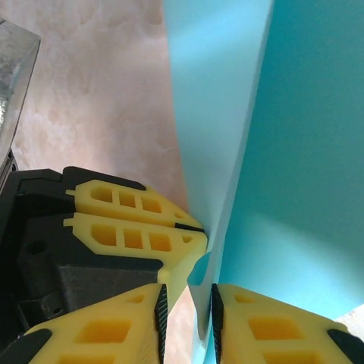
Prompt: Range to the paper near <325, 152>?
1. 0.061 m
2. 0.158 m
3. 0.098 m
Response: 3.

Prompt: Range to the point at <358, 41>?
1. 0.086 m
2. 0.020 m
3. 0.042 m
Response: 1.

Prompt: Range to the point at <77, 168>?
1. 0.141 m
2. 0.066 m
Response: 1.

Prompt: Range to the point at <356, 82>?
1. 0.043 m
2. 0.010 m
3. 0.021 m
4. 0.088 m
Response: 4.

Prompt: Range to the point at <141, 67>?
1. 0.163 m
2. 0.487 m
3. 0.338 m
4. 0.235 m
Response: 1.

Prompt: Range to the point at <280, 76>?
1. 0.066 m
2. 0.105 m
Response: 2.

